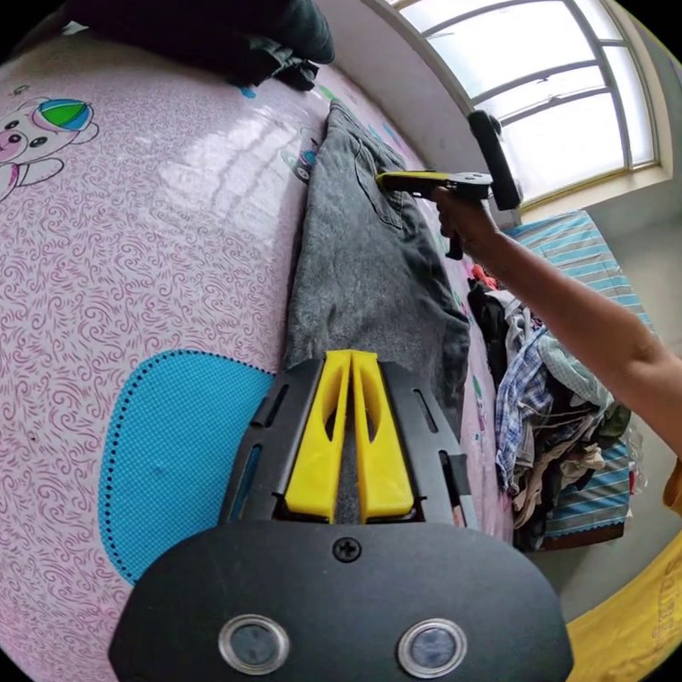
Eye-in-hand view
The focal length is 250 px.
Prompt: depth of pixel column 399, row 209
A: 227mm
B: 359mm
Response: B

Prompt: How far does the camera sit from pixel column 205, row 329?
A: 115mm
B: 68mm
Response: A

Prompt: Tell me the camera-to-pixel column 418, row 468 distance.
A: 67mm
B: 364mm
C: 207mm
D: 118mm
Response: A

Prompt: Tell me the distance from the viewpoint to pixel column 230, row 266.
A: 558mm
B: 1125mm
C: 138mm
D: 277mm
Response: C

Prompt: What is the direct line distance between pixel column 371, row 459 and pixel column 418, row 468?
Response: 15mm

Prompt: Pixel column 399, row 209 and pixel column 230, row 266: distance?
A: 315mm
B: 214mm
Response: A

